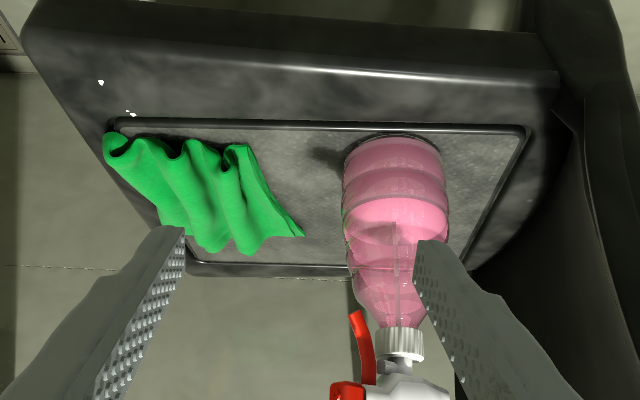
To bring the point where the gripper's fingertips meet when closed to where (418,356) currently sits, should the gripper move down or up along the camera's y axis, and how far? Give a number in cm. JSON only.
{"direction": "down", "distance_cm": 8.4}

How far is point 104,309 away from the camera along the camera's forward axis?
10.9 cm

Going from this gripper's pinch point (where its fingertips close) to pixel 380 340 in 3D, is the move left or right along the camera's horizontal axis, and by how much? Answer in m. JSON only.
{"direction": "right", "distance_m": 0.047}

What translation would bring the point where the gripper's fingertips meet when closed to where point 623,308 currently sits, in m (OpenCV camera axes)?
(0.152, 0.033, 0.058)

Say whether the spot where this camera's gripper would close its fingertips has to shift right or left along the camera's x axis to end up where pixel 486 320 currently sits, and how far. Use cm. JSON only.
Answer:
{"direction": "right", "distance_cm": 4.8}

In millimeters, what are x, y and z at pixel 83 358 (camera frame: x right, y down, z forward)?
(-47, 31, 93)

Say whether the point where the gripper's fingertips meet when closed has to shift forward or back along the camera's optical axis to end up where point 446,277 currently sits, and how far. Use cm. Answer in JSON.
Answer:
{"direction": "back", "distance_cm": 2.7}

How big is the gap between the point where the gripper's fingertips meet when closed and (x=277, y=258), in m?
0.432

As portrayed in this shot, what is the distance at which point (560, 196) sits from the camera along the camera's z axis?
415 millimetres

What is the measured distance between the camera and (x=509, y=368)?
10.2 cm

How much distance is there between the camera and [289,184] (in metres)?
0.444

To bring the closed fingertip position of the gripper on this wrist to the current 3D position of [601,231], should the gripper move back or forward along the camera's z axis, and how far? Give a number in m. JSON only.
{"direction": "forward", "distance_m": 0.082}

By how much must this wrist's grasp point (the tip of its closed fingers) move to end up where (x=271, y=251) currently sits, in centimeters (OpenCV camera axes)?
(-5.3, 4.4, 40.9)

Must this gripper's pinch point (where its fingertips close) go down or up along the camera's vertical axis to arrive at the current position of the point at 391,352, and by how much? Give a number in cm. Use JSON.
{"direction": "down", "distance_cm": 8.0}

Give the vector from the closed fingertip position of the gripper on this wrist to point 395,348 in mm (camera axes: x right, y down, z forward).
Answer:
(56, 78, 141)

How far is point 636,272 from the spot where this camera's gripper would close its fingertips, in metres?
0.177

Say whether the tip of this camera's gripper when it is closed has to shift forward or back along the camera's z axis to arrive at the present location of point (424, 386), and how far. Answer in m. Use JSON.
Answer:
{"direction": "forward", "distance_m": 0.144}

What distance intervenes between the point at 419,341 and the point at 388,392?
0.142 ft

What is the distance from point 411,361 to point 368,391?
0.158 feet

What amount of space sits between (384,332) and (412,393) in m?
0.041
